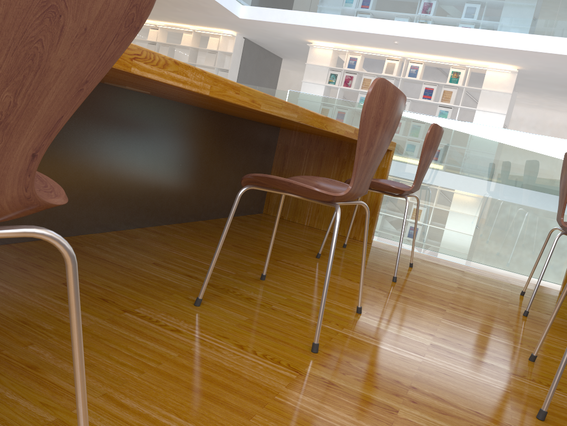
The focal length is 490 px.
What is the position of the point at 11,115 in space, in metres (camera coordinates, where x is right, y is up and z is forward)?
(-0.23, 0.08, 0.41)

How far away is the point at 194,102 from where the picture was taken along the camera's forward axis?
1.75 meters

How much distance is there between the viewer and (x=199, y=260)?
1817 mm

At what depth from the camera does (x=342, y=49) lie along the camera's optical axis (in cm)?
891

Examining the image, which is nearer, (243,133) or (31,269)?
(31,269)

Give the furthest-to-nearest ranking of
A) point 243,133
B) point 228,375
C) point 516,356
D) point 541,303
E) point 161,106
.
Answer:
point 243,133
point 541,303
point 161,106
point 516,356
point 228,375

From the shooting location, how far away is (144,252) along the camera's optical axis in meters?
1.77

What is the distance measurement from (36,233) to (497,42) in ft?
24.8

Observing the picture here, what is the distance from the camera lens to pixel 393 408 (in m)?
1.04

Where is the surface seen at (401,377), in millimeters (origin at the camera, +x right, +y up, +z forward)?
(286, -399, 1193)

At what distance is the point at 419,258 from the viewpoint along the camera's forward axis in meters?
2.78

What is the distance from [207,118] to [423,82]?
7.04 meters

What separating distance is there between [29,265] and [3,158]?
1109mm

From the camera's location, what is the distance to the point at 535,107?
1119 cm

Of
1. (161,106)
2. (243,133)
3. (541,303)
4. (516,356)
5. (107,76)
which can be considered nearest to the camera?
(107,76)

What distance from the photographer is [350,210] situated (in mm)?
2928

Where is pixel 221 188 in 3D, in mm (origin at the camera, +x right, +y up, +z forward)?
(-331, 129, 2634)

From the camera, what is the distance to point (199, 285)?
5.07 feet

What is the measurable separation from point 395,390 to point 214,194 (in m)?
1.67

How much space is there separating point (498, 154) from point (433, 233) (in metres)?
0.57

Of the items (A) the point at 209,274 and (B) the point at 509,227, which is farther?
(B) the point at 509,227

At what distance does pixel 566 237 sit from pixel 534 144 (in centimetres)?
53

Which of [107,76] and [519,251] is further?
[519,251]
